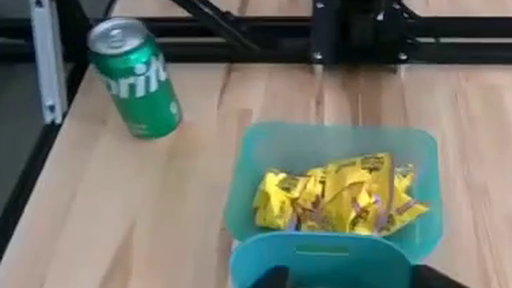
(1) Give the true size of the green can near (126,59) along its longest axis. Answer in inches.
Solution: close to 5.0 in
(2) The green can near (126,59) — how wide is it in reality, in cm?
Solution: It's about 6.1 cm across.
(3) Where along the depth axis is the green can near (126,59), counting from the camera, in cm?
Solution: Close to 41.6 cm.
